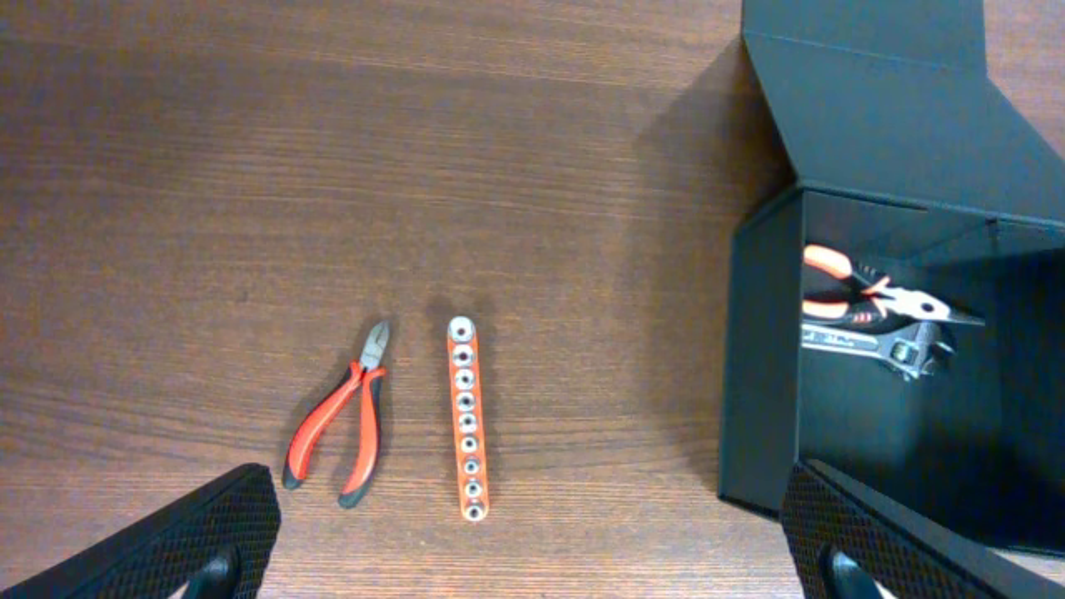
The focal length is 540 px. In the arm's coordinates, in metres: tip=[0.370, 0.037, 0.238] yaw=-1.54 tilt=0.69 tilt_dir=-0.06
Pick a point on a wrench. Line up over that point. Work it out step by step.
Wrench: at (911, 348)
Where the gripper would land: (502, 446)
Offset right in the picture ≈ 0.274 m
Offset up in the picture ≈ 0.065 m
Picture right, in the arm's axes = (cos(yaw), sin(yaw)) = (cos(-1.54), sin(-1.54)) = (0.031, -1.000)
Picture up, in the arm's axes = (-sin(yaw), cos(yaw)) = (1.000, 0.031)
Move = offset right * picture right + offset up * picture up = 0.274 * (0.031, -1.000) + 0.065 * (1.000, 0.031) = (0.073, -0.272) m
New position = tip + move = (0.370, 0.037) + (0.073, -0.272) = (0.443, -0.235) m
Length of the move = sqrt(0.073^2 + (-0.272)^2) = 0.282 m
Already lined up (within 0.02 m)? 0.282 >= 0.02, so no
